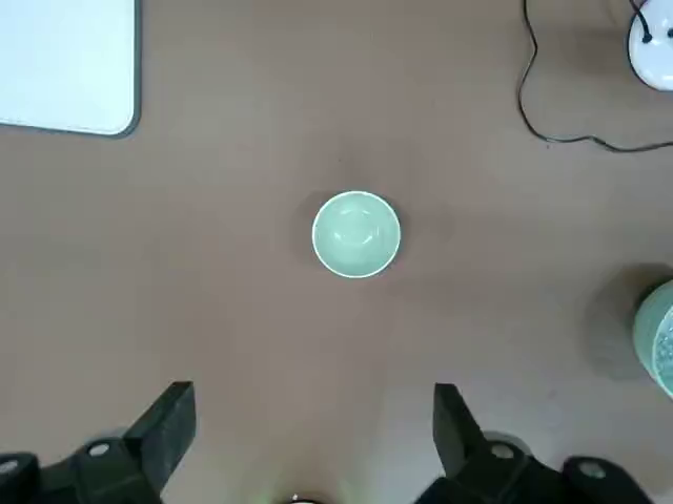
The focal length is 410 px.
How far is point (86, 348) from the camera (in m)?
0.653
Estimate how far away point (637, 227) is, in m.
0.607
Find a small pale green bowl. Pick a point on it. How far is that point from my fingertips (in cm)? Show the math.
Where the fingertips would meet: at (316, 389), depth ~ 15.6 cm
Small pale green bowl: at (355, 226), depth ~ 59.5 cm
Forward = object depth - fingertip depth = 59.5 - 15.6 = 43.9 cm
Right of the fingertips ~ 3.4 cm
Down from the fingertips ~ -9.7 cm
Distance = sqrt(forward**2 + right**2 + down**2) = sqrt(43.9**2 + 3.4**2 + (-9.7)**2) = 45.1 cm
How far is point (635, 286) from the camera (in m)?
0.626
